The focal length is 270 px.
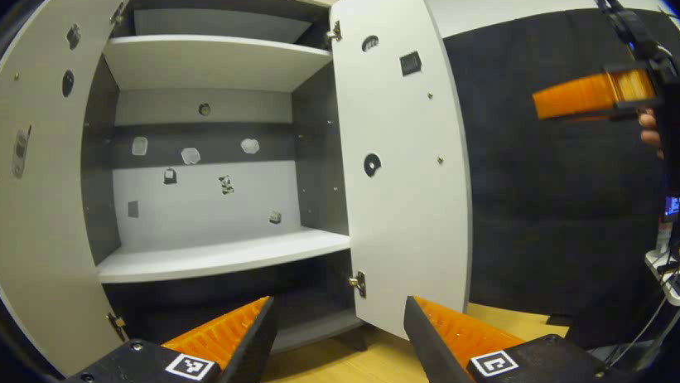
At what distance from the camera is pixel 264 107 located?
0.670m

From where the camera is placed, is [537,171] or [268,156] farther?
[537,171]

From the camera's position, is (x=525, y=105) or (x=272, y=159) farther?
(x=525, y=105)

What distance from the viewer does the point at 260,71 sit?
0.539 metres

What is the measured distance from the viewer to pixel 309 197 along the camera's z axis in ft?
2.179

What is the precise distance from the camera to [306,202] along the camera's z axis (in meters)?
0.679

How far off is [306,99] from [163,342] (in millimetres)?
720

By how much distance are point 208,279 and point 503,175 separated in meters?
1.188

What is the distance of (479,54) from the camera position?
98.0 cm

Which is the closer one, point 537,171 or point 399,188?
point 399,188

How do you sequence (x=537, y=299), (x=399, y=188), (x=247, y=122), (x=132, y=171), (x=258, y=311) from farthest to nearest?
(x=537, y=299) → (x=247, y=122) → (x=132, y=171) → (x=399, y=188) → (x=258, y=311)

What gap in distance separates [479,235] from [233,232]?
37.09 inches

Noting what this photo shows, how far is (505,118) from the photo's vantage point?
1.036 meters

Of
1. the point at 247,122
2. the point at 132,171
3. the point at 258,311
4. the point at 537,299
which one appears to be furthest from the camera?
the point at 537,299

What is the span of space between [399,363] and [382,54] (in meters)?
0.705

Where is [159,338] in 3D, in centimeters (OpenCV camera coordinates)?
(-36.8, 34.5, 36.6)

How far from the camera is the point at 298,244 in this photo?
49.3cm

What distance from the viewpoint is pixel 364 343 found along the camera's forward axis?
1.792 feet

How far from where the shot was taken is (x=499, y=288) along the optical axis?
3.447 feet

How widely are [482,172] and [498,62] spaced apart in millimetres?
671

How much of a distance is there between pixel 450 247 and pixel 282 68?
1.764ft

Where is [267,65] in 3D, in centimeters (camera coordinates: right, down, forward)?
(-16.1, -31.7, 51.4)

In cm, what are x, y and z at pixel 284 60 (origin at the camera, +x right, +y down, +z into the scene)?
(-11.9, -31.9, 49.5)
